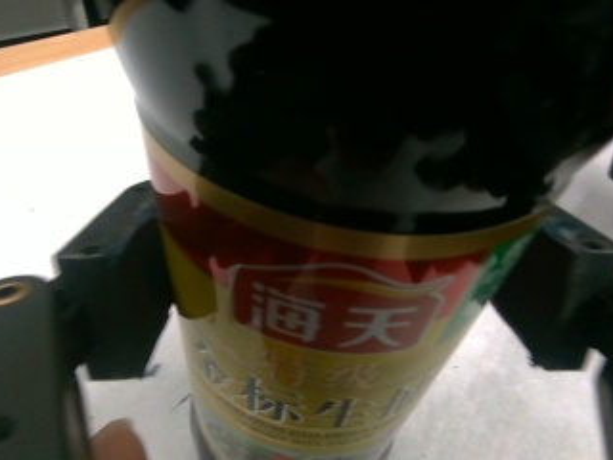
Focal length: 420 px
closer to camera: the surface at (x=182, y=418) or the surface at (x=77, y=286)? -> Pretty sure it's the surface at (x=77, y=286).
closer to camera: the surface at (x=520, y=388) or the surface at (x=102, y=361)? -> Pretty sure it's the surface at (x=102, y=361).
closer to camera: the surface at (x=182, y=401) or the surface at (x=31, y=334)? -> Pretty sure it's the surface at (x=31, y=334).
